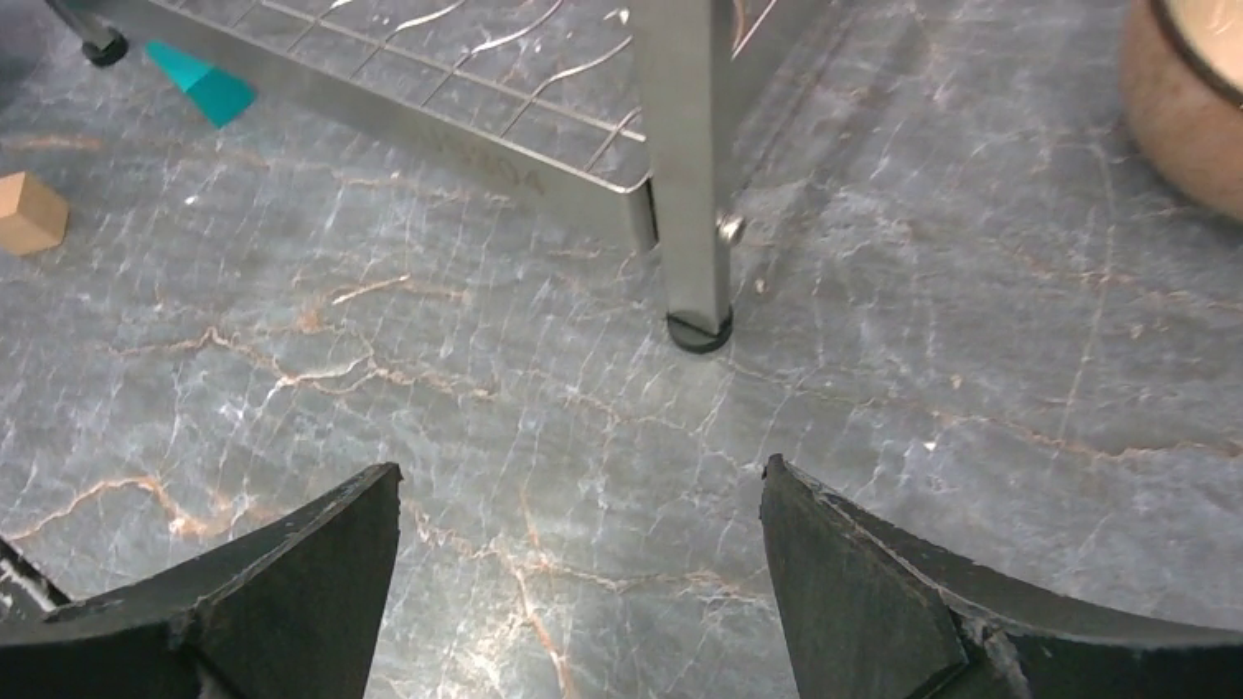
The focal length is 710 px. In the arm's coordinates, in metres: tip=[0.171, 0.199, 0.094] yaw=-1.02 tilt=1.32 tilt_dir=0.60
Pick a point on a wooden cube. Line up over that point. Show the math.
Wooden cube: pixel (20, 213)
Going straight down, the gripper lands at: (637, 562)
Error right in the image ≈ -0.276 m
Error up in the image ≈ 0.165 m
Image right, in the arm's axes = (cos(yaw), sin(yaw)) = (cos(-1.02), sin(-1.02)) = (0.523, -0.852)
Image up, in the arm's axes = (-sin(yaw), cos(yaw)) = (0.852, 0.523)
Move = error right · image right + error up · image up = -0.276 · (0.523, -0.852) + 0.165 · (0.852, 0.523) = (-0.004, 0.321) m
Target = tip + move = (0.171, 0.199) + (-0.004, 0.321) = (0.167, 0.520) m
Length of the move = √((-0.004)² + 0.321²) = 0.321 m
Lined up already (within 0.02 m)? 0.321 ≥ 0.02, so no
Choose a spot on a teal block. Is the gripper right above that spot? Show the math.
Teal block: pixel (213, 89)
Going straight down, the gripper lands at: (637, 562)
Error right in the image ≈ -0.194 m
Error up in the image ≈ 0.228 m
Image right, in the arm's axes = (cos(yaw), sin(yaw)) = (cos(-1.02), sin(-1.02)) = (0.523, -0.852)
Image up, in the arm's axes = (-sin(yaw), cos(yaw)) = (0.852, 0.523)
Move = error right · image right + error up · image up = -0.194 · (0.523, -0.852) + 0.228 · (0.852, 0.523) = (0.093, 0.285) m
Target = tip + move = (0.171, 0.199) + (0.093, 0.285) = (0.264, 0.484) m
Length of the move = √(0.093² + 0.285²) = 0.300 m
Lined up (within 0.02 m)? 0.300 ≥ 0.02, so no
